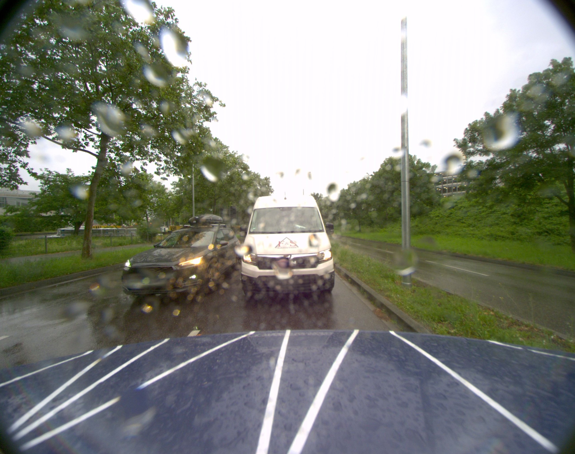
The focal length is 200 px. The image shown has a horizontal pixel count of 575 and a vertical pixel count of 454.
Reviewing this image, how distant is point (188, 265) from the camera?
171 inches

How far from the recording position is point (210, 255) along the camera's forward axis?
524 centimetres

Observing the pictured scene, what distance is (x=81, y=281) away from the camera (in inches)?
278

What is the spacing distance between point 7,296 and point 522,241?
2526 cm

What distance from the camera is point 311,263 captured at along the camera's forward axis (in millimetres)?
3840

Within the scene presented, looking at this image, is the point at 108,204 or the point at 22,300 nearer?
the point at 22,300

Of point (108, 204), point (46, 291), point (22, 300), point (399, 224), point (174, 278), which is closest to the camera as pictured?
point (174, 278)

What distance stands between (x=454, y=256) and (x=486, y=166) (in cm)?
501

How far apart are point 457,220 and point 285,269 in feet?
94.3

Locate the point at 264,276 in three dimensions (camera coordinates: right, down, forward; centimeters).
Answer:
(-46, 88, 374)

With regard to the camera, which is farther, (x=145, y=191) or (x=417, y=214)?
(x=417, y=214)

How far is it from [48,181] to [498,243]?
43.4 metres

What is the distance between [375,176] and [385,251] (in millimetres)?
12726

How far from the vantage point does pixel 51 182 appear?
74.3 ft

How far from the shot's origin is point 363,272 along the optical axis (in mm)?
5787

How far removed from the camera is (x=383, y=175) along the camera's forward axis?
23408mm

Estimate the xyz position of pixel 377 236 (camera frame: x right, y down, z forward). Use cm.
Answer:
(1230, 97, 2784)

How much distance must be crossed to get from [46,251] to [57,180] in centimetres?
1457

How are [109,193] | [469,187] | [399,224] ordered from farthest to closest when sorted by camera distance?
[399,224], [469,187], [109,193]

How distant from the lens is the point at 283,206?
5.46 m

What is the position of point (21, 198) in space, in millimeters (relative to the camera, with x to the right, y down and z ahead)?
(-67104, -7614, 50784)

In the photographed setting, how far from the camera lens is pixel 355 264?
6.29 meters
